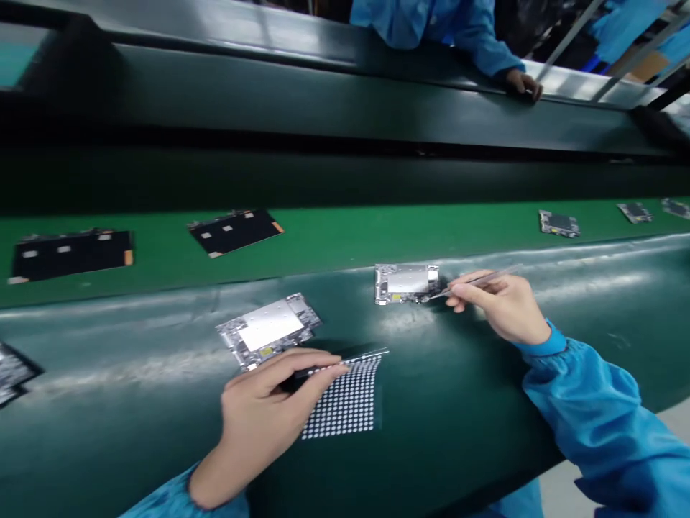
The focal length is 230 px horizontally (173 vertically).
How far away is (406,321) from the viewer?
29.3 centimetres

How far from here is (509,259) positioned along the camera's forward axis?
323 mm

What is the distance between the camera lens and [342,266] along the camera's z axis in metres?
0.322

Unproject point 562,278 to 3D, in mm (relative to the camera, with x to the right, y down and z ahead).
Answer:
(377, 45, 317)

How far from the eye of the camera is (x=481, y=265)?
315 mm

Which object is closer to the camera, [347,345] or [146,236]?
[347,345]

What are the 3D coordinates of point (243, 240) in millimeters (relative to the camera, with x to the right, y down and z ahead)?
(-126, -31, 344)

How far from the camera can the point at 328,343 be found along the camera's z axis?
11.18 inches

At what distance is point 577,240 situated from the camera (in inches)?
13.90

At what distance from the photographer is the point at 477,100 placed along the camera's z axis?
553 millimetres

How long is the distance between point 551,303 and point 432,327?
0.218m

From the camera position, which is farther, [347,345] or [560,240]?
[560,240]

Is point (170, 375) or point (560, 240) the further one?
point (560, 240)

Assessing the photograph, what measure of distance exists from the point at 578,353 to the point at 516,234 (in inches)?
10.70

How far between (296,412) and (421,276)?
223mm

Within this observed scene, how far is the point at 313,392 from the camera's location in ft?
0.706

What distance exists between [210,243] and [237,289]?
0.092 metres

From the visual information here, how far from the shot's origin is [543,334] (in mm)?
191

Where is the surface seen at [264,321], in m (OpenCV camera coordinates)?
(-0.087, 0.095, 0.295)

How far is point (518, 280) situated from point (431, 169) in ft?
1.212

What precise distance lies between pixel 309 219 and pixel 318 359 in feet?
0.812
